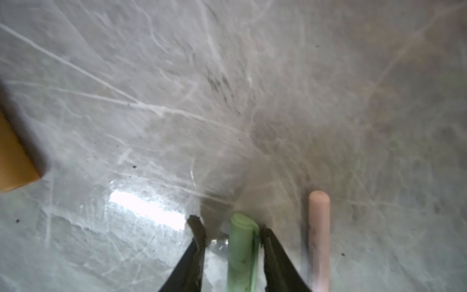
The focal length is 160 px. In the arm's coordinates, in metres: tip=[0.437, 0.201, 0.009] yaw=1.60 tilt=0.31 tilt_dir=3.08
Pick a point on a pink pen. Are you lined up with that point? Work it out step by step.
Pink pen: pixel (318, 199)
Spot straight below the gripper: (231, 239)
Error right in the picture ≈ 0.048 m
Error up in the picture ≈ 0.024 m
Picture right, in the arm's axes = (cos(yaw), sin(yaw)) = (cos(1.60), sin(1.60)) = (-0.029, 1.000)
Picture up, in the arm's axes = (-sin(yaw), cos(yaw)) = (-1.000, -0.029)
Move = error right × picture right + error up × picture up = 0.048 × (-0.029, 1.000) + 0.024 × (-1.000, -0.029) = (-0.025, 0.047) m
Goal = tip + move = (0.437, 0.201) + (-0.025, 0.047) = (0.412, 0.248) m
Distance to move = √((-0.025)² + 0.047²) = 0.053 m
Lined up (within 0.02 m)? 0.053 ≥ 0.02, so no
